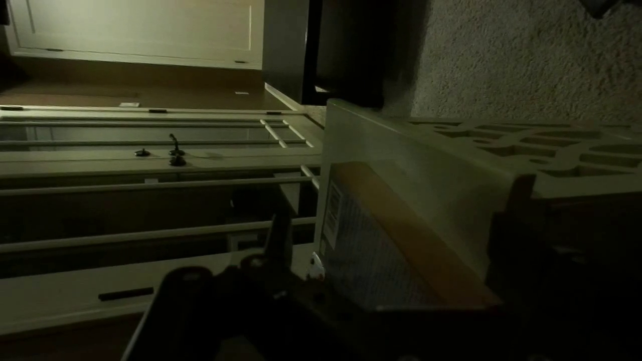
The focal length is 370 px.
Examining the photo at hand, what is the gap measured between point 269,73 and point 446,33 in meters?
1.062

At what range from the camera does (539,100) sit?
94.2cm

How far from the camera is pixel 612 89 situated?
2.570ft

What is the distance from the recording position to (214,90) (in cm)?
319.7

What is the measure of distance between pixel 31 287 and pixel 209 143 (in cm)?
109.7

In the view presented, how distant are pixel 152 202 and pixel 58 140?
2.466 feet

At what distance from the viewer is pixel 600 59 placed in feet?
2.630

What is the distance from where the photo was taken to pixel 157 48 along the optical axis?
298.8 cm

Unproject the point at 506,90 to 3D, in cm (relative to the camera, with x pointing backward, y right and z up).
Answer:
(-103.3, 51.1, 25.9)

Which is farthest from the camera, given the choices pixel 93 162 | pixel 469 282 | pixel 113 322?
pixel 93 162

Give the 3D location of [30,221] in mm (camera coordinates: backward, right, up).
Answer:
(-1071, -853, -114)

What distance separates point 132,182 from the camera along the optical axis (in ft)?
4.378

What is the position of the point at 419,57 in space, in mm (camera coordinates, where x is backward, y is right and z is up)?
(-1394, 360, 473)

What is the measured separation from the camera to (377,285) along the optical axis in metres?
0.249

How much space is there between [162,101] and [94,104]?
43.3cm

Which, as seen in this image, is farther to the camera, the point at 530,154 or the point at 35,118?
the point at 35,118

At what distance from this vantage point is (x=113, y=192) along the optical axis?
1.207m

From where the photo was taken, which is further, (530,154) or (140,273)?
(140,273)

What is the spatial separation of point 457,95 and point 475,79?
0.088m

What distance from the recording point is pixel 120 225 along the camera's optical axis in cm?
112.7

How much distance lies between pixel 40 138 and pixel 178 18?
180.1 cm

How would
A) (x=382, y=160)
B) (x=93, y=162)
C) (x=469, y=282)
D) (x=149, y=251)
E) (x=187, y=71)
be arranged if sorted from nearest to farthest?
(x=469, y=282) → (x=382, y=160) → (x=149, y=251) → (x=93, y=162) → (x=187, y=71)

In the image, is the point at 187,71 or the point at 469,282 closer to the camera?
the point at 469,282
